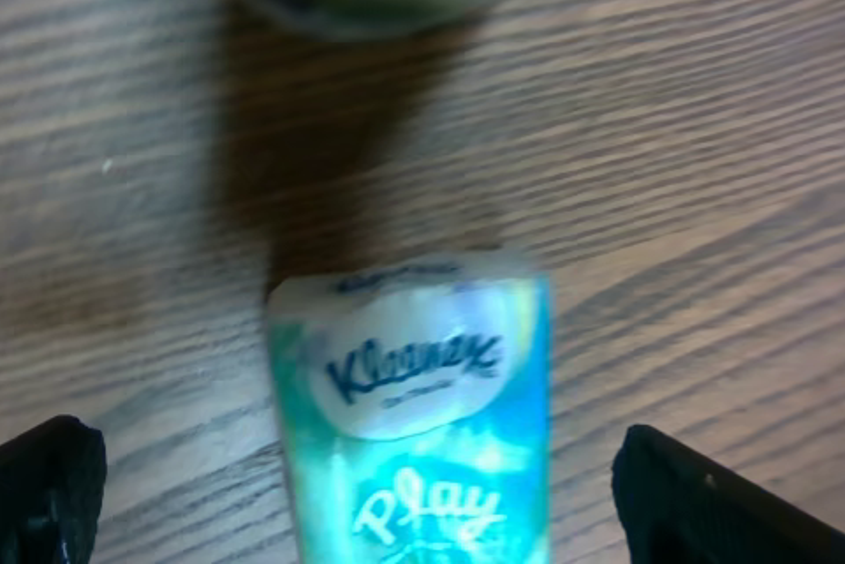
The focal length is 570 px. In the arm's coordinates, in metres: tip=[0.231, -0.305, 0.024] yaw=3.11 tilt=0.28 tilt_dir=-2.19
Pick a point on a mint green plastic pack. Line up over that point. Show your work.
Mint green plastic pack: at (412, 342)
Where the gripper would land: (343, 433)
Error right in the picture ≈ 0.011 m
Error up in the picture ≈ 0.016 m
Picture right, in the arm's axes = (cos(yaw), sin(yaw)) = (cos(3.11), sin(3.11)) = (-1.000, 0.032)
Picture up, in the arm's axes = (-sin(yaw), cos(yaw)) = (-0.032, -1.000)
Move = error right * picture right + error up * picture up = 0.011 * (-1.000, 0.032) + 0.016 * (-0.032, -1.000) = (-0.012, -0.016) m
Goal = tip + move = (0.231, -0.305) + (-0.012, -0.016) = (0.219, -0.321) m
Length of the move = sqrt((-0.012)^2 + (-0.016)^2) = 0.02000 m
Lined up already (within 0.02 m)? 0.02000 >= 0.02, so no
